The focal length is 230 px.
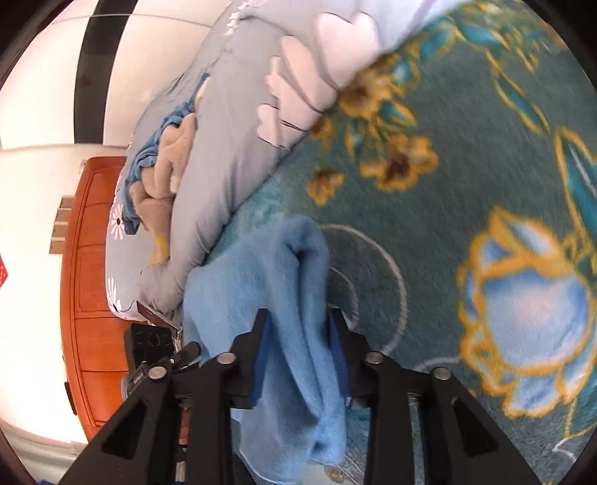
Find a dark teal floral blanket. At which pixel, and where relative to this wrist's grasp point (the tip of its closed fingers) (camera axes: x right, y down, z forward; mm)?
[466, 186], offset (59, -61, -67)

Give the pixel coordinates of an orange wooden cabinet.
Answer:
(93, 291)

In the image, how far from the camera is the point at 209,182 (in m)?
0.211

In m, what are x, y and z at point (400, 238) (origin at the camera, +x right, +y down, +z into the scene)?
(0.042, -0.007, 0.087)

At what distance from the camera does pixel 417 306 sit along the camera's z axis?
0.261 feet

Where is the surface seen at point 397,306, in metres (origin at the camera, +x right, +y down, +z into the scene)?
(0.041, 0.021, 0.087)

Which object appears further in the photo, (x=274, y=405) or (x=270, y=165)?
(x=270, y=165)

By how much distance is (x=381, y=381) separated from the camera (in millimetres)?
63

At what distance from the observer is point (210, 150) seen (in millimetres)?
195

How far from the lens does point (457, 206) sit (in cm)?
6.6

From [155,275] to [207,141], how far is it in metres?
0.449

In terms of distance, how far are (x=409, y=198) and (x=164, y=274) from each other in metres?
0.517

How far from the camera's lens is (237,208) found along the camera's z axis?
222 mm

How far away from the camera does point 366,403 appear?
0.065m

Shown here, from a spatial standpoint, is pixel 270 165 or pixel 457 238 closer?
pixel 457 238

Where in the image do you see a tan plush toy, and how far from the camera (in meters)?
(163,179), 0.355 meters

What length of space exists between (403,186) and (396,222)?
16mm

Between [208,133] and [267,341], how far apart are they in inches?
8.24

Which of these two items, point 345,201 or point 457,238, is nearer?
point 457,238

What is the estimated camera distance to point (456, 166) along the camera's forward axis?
0.065 metres
